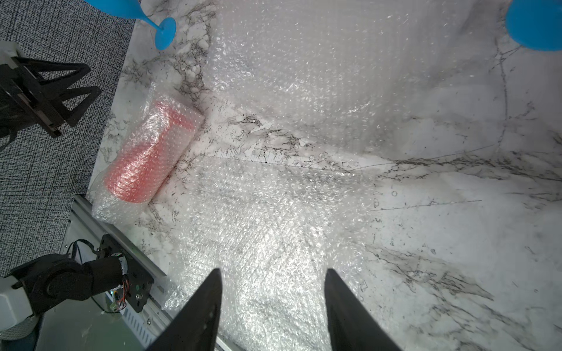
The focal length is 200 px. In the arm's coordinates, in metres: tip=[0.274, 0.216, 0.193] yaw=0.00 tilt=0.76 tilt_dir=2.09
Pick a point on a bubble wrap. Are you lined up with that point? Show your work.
Bubble wrap: pixel (274, 223)
Going straight down, the gripper lands at: (333, 236)
Offset right in the image ~ -0.088 m
Offset up in the image ~ 0.012 m
Image right, in the arm's axes = (cos(yaw), sin(yaw)) = (cos(0.00), sin(0.00)) = (1.000, 0.000)
Image up, in the arm's axes = (-sin(yaw), cos(yaw)) = (0.000, 1.000)
Move = offset right * image right + offset up * image up = -0.088 * (1.000, 0.000) + 0.012 * (0.000, 1.000) = (-0.088, 0.012) m
Target = tip + move = (0.274, 0.216) + (-0.088, 0.012) = (0.186, 0.228) m
Length of the move = sqrt((-0.088)**2 + 0.012**2) = 0.089 m
Lined up (within 0.02 m)? 0.089 >= 0.02, so no
